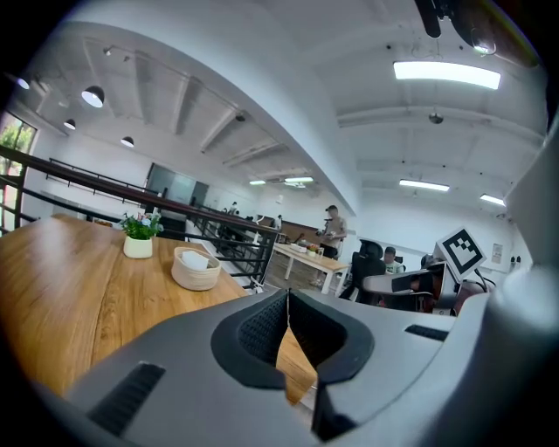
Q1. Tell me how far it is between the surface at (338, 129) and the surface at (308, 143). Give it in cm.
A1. Around 133 centimetres, point to point.

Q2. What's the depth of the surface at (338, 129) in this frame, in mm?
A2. It's about 2407 millimetres away.

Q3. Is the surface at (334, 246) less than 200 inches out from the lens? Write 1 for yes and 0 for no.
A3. 1

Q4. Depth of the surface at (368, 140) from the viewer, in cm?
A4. It's about 256 centimetres away.

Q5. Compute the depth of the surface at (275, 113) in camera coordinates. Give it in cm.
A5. 126 centimetres from the camera.

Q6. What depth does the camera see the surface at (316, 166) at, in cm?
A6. Looks like 207 centimetres.

